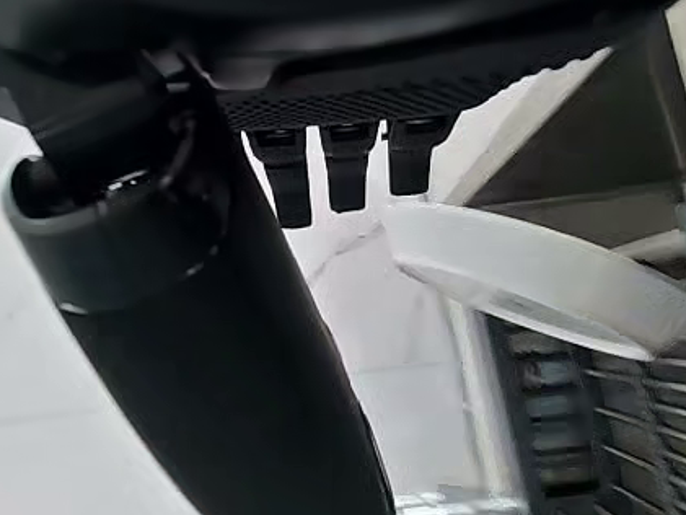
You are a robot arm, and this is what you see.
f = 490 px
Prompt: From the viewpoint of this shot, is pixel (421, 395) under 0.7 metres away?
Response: yep

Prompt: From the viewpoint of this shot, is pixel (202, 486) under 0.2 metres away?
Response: yep

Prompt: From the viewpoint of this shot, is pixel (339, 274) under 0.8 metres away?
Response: yep

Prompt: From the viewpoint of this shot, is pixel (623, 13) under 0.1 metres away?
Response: yep

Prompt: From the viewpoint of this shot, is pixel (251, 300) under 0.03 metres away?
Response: nope

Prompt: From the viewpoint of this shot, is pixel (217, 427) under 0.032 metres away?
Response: nope

